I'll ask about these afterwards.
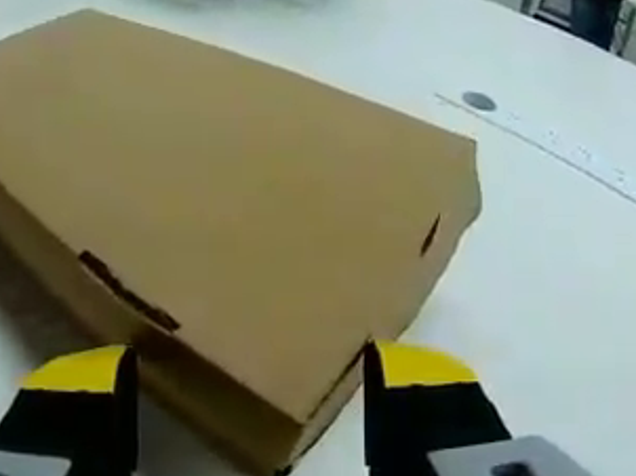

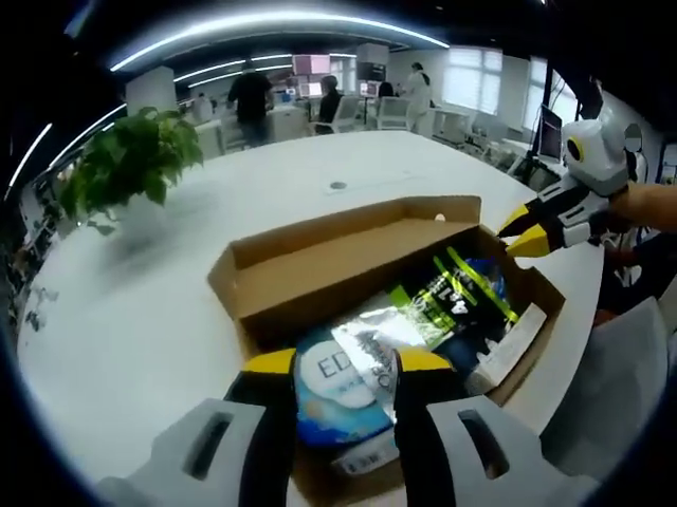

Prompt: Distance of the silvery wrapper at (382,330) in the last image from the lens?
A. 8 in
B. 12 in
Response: A.

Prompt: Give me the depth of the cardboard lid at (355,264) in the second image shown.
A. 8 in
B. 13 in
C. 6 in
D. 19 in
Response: A.

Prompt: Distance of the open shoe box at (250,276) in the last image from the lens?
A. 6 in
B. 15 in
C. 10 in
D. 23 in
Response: C.

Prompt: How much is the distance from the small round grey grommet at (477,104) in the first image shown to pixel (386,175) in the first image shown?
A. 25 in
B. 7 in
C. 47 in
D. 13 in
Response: D.

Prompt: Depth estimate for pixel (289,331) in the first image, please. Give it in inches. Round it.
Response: 4 in

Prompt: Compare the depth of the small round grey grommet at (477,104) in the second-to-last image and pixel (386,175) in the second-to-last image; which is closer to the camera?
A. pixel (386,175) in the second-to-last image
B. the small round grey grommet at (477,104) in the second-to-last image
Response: A.

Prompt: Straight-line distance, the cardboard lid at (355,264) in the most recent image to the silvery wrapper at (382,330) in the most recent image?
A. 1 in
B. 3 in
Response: B.

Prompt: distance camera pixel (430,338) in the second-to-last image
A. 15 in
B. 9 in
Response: B.

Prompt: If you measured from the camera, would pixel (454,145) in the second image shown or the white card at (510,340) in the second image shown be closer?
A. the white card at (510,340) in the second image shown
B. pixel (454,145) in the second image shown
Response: A.

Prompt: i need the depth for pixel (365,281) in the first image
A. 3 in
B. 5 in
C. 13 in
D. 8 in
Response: B.

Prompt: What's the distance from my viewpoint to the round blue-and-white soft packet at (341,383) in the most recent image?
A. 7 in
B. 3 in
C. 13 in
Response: A.

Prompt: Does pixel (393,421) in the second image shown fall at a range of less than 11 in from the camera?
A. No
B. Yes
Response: B.

